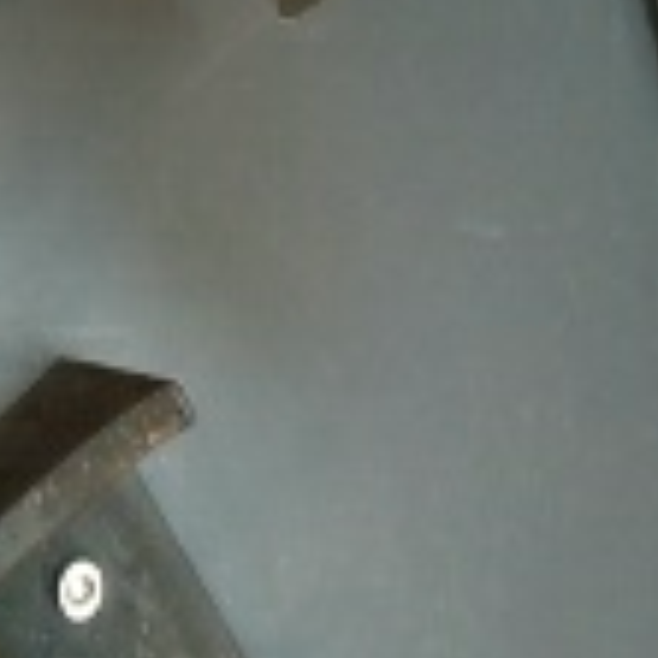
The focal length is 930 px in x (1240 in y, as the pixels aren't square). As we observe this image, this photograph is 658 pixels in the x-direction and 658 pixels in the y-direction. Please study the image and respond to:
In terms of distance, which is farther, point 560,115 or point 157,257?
point 560,115

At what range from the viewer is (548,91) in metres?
0.289

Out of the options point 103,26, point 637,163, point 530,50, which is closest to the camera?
point 103,26

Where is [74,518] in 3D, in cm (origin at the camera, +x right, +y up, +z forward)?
(-5.6, -3.2, 21.6)

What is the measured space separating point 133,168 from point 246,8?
4.3cm

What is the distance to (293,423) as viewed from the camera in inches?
9.81

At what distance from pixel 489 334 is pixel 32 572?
13.7 cm

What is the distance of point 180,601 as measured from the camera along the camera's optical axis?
228 mm

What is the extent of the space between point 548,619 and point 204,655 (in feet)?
0.389

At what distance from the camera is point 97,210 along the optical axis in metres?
0.225

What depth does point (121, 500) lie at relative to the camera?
0.727ft

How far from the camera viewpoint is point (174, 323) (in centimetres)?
23.4

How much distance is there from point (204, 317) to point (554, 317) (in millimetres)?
117

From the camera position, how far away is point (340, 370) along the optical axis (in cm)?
25.6

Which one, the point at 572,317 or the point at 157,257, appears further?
the point at 572,317

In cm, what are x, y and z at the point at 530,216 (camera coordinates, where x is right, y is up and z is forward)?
(6.4, 2.7, 28.7)

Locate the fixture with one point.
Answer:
[139, 625]

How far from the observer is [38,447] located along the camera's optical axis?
177mm
